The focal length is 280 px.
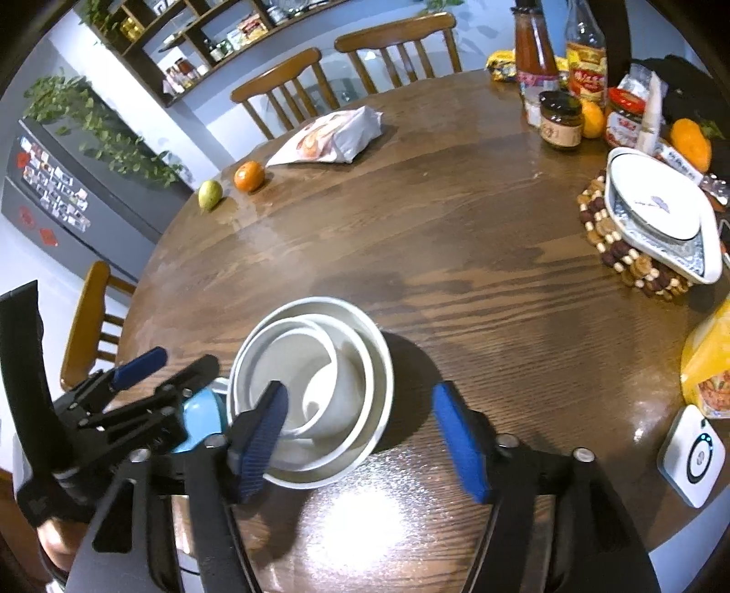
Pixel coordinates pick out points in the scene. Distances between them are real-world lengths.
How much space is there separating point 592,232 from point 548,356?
0.13 metres

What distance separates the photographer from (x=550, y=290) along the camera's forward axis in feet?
0.66

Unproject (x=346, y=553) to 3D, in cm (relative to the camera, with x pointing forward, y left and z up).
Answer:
(16.8, 1.3, -19.8)

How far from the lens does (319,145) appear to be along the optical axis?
0.36 meters

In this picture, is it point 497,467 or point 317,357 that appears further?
point 317,357

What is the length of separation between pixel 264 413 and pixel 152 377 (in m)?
0.43

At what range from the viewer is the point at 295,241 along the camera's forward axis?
0.35 m

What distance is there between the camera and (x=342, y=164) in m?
0.40

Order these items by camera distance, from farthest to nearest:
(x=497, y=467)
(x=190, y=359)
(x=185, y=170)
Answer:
(x=185, y=170) > (x=190, y=359) > (x=497, y=467)

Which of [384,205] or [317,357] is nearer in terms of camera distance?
[317,357]

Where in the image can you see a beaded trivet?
(634, 260)

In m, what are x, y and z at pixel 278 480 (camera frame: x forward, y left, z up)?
(0.159, 0.057, -0.114)

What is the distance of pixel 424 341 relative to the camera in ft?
0.75

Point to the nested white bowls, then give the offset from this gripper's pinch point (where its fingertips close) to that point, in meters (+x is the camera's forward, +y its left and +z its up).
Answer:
[315, 392], offset (0.098, 0.041, -0.032)

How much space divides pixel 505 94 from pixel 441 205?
33.7 cm

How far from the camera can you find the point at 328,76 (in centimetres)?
100.5

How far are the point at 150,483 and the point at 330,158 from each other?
41.9 cm

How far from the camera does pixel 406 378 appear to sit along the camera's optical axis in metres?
0.22

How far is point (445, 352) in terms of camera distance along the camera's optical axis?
21.7cm
